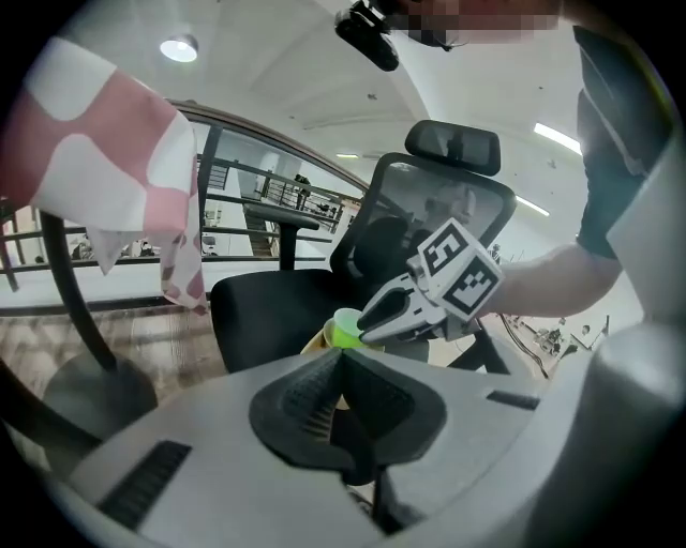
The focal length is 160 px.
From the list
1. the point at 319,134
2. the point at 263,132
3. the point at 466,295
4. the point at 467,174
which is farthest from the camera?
the point at 319,134

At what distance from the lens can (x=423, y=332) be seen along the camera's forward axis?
18.3 cm

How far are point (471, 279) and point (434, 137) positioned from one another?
61.3 centimetres

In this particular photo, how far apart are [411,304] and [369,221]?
0.427 metres

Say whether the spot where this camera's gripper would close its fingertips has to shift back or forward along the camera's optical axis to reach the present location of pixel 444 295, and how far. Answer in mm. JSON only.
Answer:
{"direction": "forward", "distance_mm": 23}

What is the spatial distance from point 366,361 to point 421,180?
0.608 meters

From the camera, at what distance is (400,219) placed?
1.682 ft

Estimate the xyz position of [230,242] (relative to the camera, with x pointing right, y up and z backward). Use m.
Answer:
(-2.741, 0.690, -3.589)

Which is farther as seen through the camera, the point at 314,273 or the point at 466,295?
the point at 314,273

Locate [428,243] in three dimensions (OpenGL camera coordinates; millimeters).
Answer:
(108, 32, -183)

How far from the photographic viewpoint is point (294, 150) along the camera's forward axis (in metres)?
0.775

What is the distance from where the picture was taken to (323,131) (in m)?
4.818

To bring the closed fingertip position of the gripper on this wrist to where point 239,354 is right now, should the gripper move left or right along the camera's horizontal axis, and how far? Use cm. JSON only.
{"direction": "left", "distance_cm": 18.4}

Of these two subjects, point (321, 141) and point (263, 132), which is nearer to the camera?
point (263, 132)

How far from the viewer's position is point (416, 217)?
0.489m

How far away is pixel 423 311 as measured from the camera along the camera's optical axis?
172 mm

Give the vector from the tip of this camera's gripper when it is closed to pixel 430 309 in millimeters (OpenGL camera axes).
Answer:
(95, 7, -58)

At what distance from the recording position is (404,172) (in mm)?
515

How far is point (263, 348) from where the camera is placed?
10.23 inches

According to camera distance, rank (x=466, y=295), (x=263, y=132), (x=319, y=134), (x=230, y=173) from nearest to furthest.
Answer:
(x=466, y=295), (x=263, y=132), (x=230, y=173), (x=319, y=134)

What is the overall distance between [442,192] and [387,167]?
0.226m

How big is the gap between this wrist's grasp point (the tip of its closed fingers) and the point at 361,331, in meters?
0.138

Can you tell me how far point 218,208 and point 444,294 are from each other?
6169mm

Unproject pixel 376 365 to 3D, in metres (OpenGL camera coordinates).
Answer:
(0.019, -0.049, -0.075)

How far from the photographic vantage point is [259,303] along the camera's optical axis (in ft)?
1.118

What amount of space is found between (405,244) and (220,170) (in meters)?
6.705
